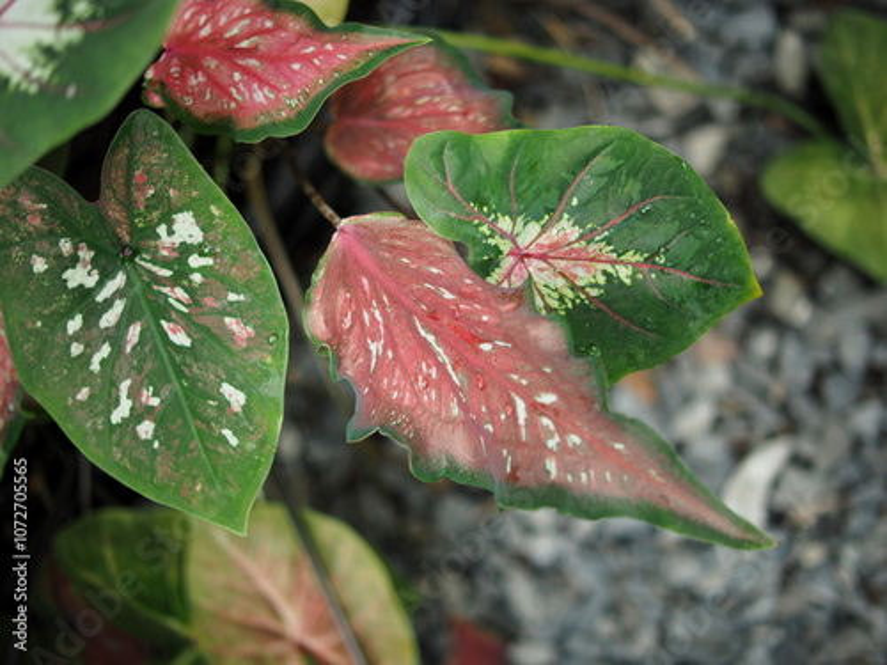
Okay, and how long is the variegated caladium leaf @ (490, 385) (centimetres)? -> I'd put the variegated caladium leaf @ (490, 385) at 14.3 centimeters.
